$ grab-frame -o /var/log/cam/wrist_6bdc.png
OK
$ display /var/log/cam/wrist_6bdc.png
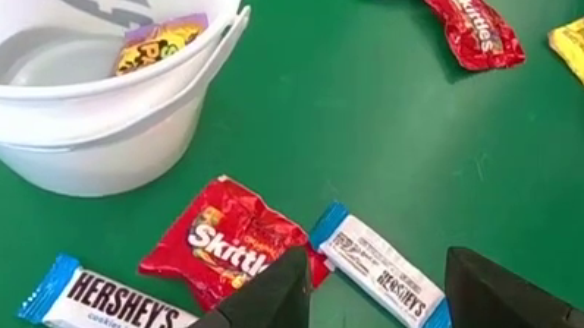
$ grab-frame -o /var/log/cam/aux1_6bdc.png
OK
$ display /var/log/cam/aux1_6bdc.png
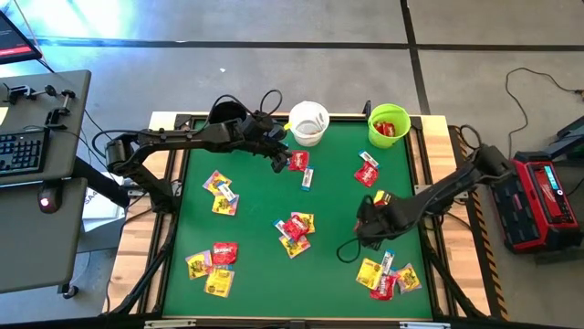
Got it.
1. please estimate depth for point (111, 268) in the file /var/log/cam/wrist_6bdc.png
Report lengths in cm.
Around 24.9 cm.
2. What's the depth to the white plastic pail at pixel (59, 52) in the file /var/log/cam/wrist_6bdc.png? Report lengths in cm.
Around 30.0 cm.
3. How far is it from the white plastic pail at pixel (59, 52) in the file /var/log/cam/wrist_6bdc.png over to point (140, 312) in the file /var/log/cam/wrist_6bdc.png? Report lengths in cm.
Around 16.6 cm.
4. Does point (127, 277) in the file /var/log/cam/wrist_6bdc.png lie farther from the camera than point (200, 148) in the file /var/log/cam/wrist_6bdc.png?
No.
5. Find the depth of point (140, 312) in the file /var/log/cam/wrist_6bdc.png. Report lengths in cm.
Depth: 23.3 cm.
